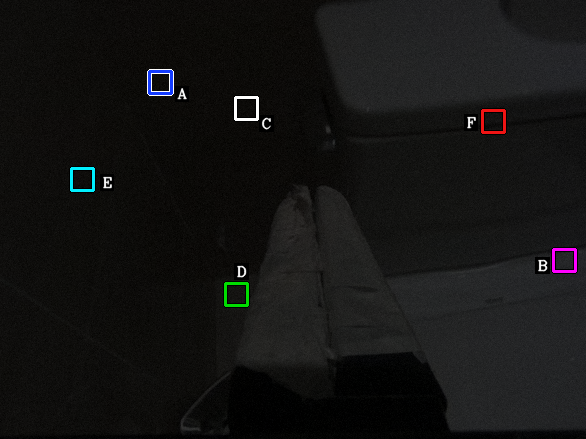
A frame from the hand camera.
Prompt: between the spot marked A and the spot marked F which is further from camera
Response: spot marked A

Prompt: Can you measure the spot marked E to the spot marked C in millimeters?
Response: 278

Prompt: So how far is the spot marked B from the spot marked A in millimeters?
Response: 605

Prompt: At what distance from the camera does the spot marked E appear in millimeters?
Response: 439

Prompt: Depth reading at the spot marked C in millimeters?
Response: 621

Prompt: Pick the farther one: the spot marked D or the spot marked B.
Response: spot marked D

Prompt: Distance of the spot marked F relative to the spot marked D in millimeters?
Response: 852

